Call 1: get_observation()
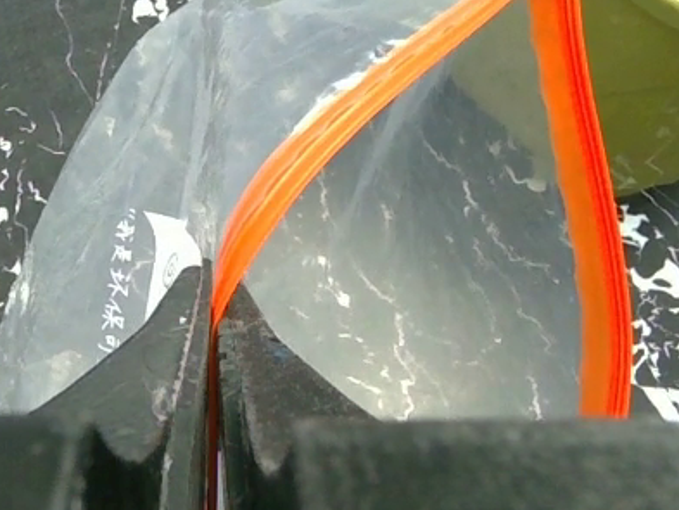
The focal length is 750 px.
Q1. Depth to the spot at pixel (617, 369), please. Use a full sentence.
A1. The range from the camera to the spot at pixel (617, 369) is 17.8 cm.

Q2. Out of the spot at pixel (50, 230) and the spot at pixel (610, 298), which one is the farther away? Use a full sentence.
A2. Seen from the camera, of the spot at pixel (50, 230) and the spot at pixel (610, 298) the further one is the spot at pixel (50, 230).

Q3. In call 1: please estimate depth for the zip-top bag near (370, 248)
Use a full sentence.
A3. Along the camera's viewing axis, the zip-top bag near (370, 248) is 42.0 cm out.

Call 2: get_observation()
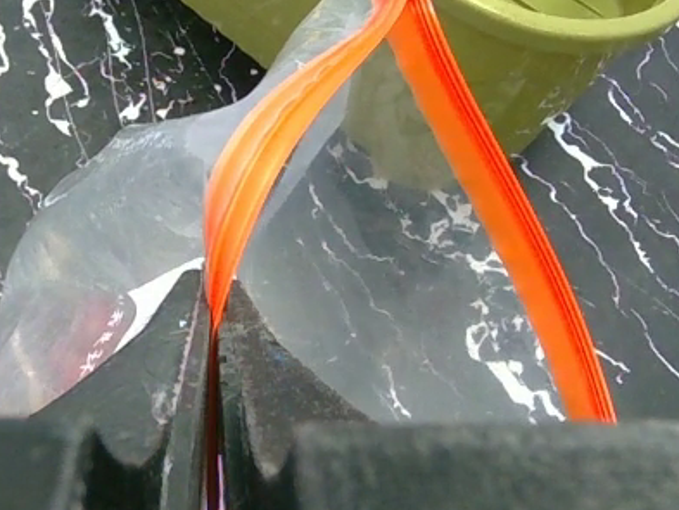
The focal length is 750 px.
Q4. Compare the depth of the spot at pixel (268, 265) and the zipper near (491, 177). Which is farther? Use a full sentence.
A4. Of the pair the spot at pixel (268, 265) and the zipper near (491, 177), the one farther out is the spot at pixel (268, 265).

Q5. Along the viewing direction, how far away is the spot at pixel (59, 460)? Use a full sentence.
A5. The spot at pixel (59, 460) has a depth from the camera of 3.9 cm.

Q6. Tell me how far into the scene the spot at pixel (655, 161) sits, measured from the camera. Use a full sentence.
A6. The distance from the camera to the spot at pixel (655, 161) comes out to 50.7 cm.

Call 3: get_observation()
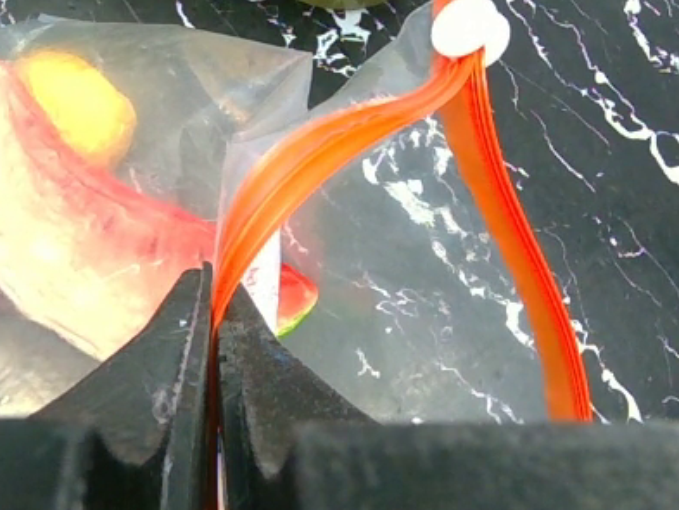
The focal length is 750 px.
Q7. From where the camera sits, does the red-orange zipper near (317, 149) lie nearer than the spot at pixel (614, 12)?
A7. yes

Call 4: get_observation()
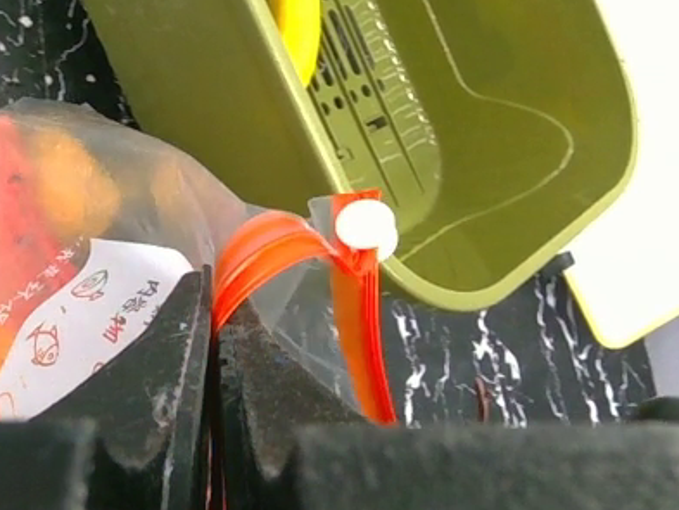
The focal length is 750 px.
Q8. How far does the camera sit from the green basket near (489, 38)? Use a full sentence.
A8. From the lens, the green basket near (489, 38) is about 53.2 cm away.

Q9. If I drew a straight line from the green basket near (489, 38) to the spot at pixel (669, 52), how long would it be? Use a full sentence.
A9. Measured in 3D, the distance from the green basket near (489, 38) to the spot at pixel (669, 52) is 21.1 cm.

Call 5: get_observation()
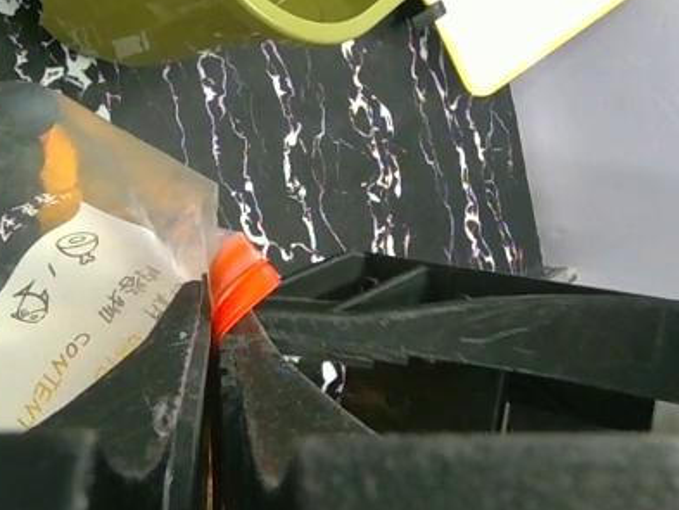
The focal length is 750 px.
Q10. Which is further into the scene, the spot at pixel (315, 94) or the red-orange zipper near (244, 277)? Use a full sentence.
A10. In this photo, of the spot at pixel (315, 94) and the red-orange zipper near (244, 277), the more distant one is the spot at pixel (315, 94).

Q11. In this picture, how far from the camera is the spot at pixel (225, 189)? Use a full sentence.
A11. Seen from the camera, the spot at pixel (225, 189) lies at a depth of 49.2 cm.

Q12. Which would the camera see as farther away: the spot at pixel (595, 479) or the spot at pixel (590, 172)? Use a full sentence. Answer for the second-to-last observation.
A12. Between the spot at pixel (595, 479) and the spot at pixel (590, 172), the greater distance from the camera belongs to the spot at pixel (590, 172).

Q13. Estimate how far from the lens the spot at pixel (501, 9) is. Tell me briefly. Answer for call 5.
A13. The depth of the spot at pixel (501, 9) is 65.9 cm.

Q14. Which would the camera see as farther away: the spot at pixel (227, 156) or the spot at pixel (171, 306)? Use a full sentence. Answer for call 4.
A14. For the spot at pixel (227, 156) versus the spot at pixel (171, 306), the deeper object is the spot at pixel (227, 156).

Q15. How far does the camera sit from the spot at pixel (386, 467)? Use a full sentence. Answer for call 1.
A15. The camera depth at the spot at pixel (386, 467) is 3.4 cm.

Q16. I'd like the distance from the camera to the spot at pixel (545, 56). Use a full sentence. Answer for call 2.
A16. Seen from the camera, the spot at pixel (545, 56) lies at a depth of 31.6 cm.

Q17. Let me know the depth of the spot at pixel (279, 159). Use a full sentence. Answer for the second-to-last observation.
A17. The camera is separated from the spot at pixel (279, 159) by 32.7 cm.

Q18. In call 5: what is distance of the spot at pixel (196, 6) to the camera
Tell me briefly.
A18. The depth of the spot at pixel (196, 6) is 30.0 cm.

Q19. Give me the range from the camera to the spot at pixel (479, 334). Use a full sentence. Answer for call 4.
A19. The spot at pixel (479, 334) has a depth from the camera of 62.1 cm.

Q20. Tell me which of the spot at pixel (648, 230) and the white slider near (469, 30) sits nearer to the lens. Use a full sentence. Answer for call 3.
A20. Of the spot at pixel (648, 230) and the white slider near (469, 30), the one in front from the camera's view is the white slider near (469, 30).

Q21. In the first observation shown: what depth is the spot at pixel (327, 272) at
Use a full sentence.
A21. The spot at pixel (327, 272) is at a depth of 41.0 cm.

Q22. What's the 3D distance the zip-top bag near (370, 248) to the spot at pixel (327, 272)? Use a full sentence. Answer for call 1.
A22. From the zip-top bag near (370, 248) to the spot at pixel (327, 272) it is 2.9 cm.

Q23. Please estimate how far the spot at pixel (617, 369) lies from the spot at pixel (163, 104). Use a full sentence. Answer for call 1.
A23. The distance from the spot at pixel (617, 369) to the spot at pixel (163, 104) is 31.7 cm.

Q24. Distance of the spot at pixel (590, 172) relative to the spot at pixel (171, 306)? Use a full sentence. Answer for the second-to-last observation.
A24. The distance separating the spot at pixel (171, 306) and the spot at pixel (590, 172) is roughly 40.3 cm.

